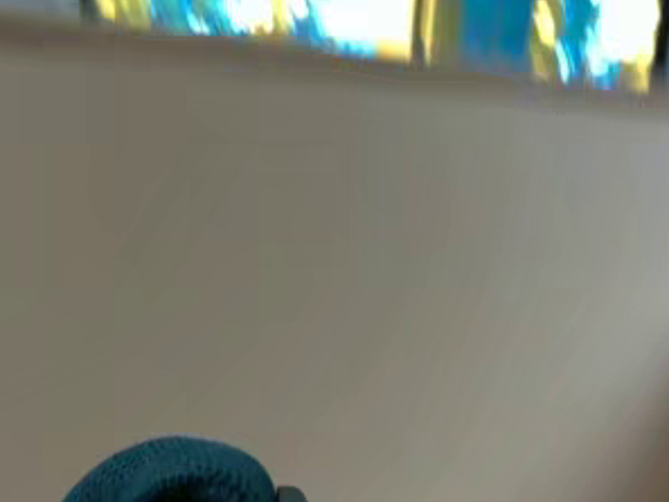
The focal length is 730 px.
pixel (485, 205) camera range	73.2 cm
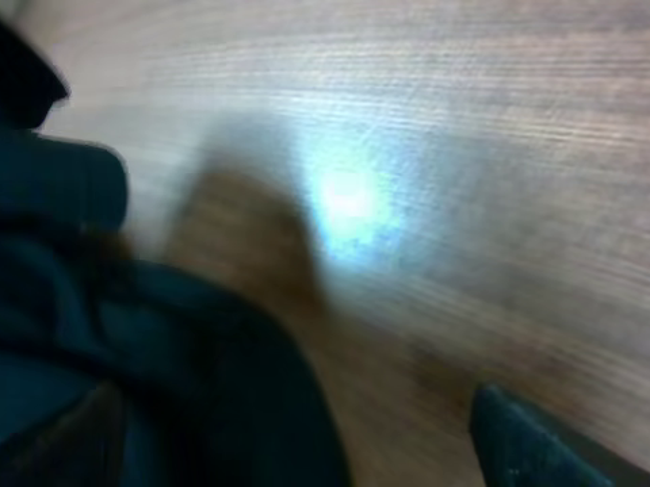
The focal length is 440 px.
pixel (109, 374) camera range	18.3 cm
